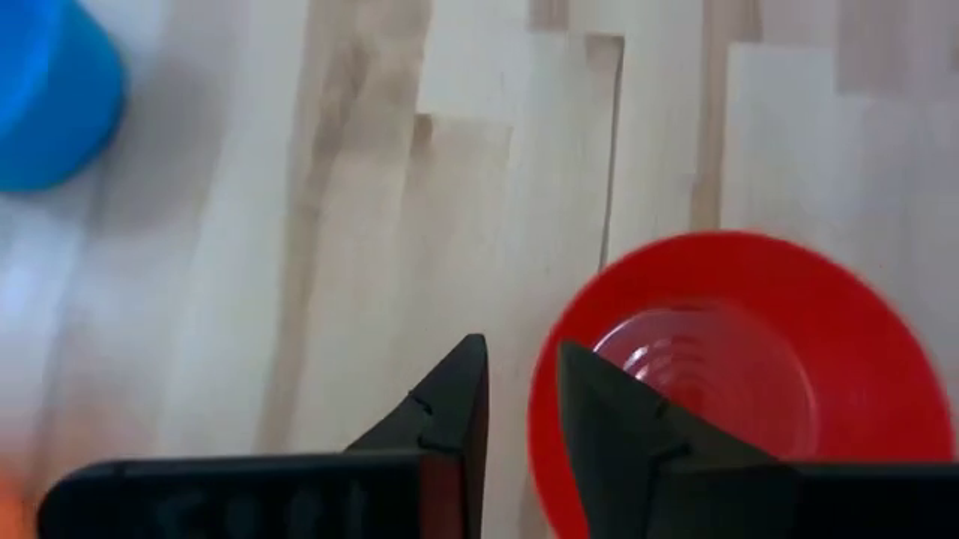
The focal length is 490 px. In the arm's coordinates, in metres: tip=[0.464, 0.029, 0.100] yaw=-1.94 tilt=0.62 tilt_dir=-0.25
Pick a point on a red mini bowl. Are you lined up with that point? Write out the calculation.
Red mini bowl: pixel (880, 406)
Spot straight below the gripper: (529, 379)
Error right in the picture ≈ 0.114 m
Error up in the picture ≈ -0.011 m
Picture right, in the arm's axes = (cos(yaw), sin(yaw)) = (cos(-1.94), sin(-1.94)) = (-0.361, -0.933)
Picture up, in the arm's axes = (-sin(yaw), cos(yaw)) = (0.933, -0.361)
Move = error right · picture right + error up · picture up = 0.114 · (-0.361, -0.933) + (-0.011) · (0.933, -0.361) = (-0.051, -0.102) m
New position = tip + move = (0.464, 0.029) + (-0.051, -0.102) = (0.413, -0.073) m
Length of the move = √((-0.051)² + (-0.102)²) = 0.114 m
Lined up (within 0.02 m)? 0.114 ≥ 0.02, so no
